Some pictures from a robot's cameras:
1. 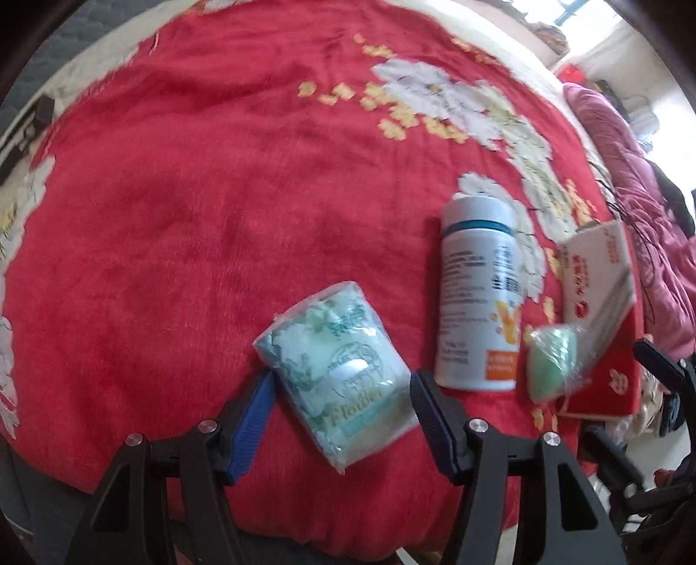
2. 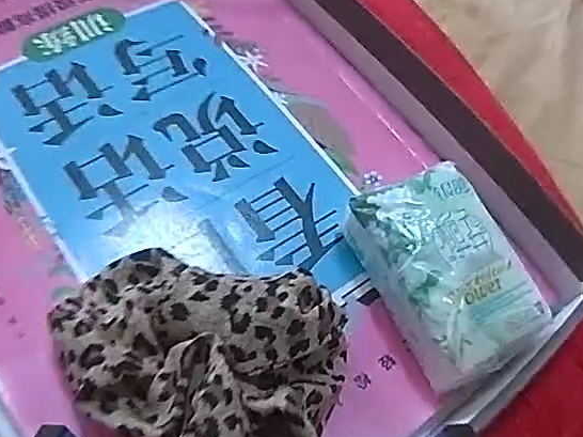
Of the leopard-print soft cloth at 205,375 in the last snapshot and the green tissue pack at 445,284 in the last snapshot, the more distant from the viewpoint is the green tissue pack.
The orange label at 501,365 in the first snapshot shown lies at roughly 11.6 centimeters from the camera.
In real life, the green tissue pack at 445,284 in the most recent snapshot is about 7.8 centimeters long.
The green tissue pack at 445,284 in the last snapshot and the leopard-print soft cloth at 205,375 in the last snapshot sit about 9.2 centimeters from each other.
